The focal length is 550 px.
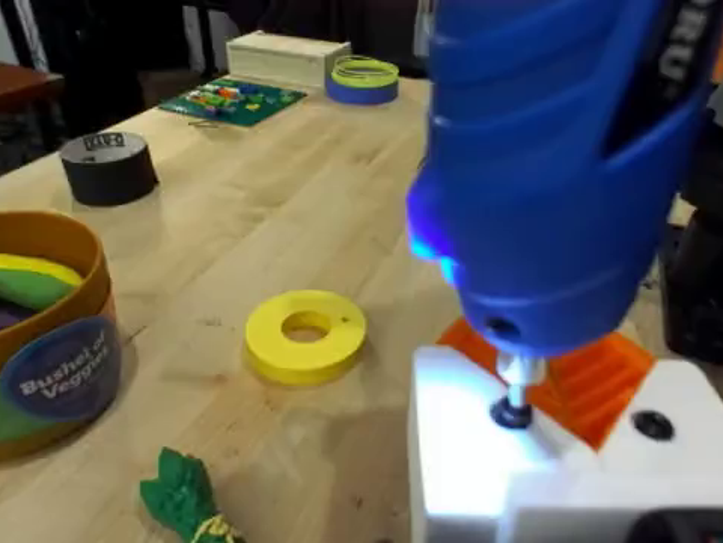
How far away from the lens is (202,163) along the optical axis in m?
0.678

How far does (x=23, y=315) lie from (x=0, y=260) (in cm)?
3.8

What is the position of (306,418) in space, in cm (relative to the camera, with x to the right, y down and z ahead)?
(-3.5, 9.5, 35.7)

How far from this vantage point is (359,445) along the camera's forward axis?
0.339m

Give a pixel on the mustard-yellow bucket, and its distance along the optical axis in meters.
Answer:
(2, 350), 0.281 meters

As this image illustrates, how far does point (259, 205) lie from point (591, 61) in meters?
0.523

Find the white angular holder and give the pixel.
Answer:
[573, 468]

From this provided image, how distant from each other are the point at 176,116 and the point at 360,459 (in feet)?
2.109

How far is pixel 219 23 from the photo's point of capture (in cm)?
247.3

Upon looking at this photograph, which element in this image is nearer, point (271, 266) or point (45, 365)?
point (45, 365)

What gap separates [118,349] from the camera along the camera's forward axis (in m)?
0.365

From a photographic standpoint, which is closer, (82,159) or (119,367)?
(119,367)

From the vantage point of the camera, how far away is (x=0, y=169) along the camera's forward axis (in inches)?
109.10

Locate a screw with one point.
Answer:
(512, 408)

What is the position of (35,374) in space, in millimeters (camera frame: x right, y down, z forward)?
(-173, 55, 300)

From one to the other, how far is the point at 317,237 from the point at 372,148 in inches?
9.02

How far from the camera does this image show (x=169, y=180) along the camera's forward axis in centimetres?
63.8

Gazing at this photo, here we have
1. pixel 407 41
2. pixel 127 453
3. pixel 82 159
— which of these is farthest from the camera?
pixel 407 41

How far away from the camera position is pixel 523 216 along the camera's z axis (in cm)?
10.4

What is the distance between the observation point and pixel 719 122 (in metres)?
0.382
